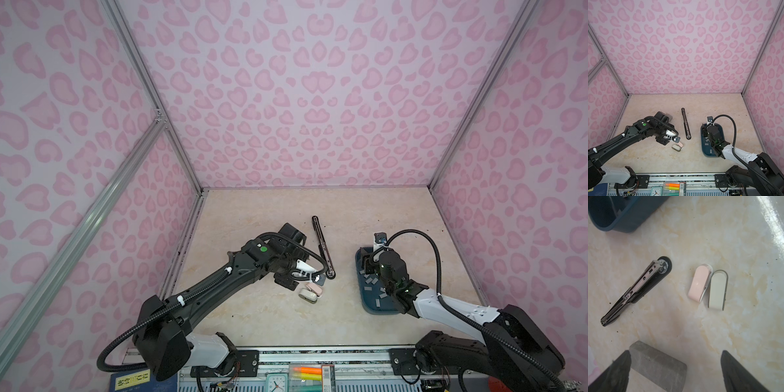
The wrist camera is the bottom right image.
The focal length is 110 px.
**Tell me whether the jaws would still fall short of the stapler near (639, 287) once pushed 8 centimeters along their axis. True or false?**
true

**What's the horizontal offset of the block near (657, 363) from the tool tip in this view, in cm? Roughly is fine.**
It comes to 4 centimeters to the left.

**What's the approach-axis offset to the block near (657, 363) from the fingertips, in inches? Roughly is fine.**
Estimated 4 inches.

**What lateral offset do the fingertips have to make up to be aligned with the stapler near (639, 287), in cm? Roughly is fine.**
8 centimeters to the left.

